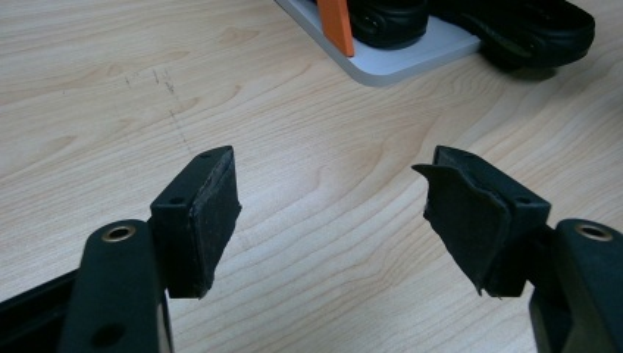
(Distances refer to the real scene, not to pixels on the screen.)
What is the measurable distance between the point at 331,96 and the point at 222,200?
0.17 m

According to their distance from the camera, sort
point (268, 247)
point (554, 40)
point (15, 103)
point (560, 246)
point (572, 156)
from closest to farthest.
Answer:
point (560, 246), point (268, 247), point (15, 103), point (572, 156), point (554, 40)

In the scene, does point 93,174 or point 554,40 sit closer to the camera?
point 93,174

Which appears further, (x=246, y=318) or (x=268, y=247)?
(x=268, y=247)

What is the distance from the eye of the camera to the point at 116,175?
189 mm

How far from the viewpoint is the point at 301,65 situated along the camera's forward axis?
0.27 m

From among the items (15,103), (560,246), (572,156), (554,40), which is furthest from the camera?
(554,40)

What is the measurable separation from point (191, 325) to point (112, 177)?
0.10 m

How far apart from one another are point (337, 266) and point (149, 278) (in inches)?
4.85

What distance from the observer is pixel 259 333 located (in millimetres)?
149

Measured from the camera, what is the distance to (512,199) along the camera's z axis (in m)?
0.07

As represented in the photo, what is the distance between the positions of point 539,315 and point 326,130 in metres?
0.17

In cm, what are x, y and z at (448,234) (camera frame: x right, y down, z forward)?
(4.2, 1.8, 9.5)

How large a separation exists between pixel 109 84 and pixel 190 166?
190mm

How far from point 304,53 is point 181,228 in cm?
23.5

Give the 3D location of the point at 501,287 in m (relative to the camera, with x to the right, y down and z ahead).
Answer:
(0.048, 0.028, 0.080)

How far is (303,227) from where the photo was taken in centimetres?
18.1

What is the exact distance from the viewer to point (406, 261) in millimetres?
175

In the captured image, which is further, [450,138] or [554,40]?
[554,40]

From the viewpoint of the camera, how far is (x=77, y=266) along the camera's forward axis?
157mm

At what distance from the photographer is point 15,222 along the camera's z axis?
6.55 inches

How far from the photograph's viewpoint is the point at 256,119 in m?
0.23

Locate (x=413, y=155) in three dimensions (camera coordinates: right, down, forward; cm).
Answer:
(7.2, -1.4, 22.0)
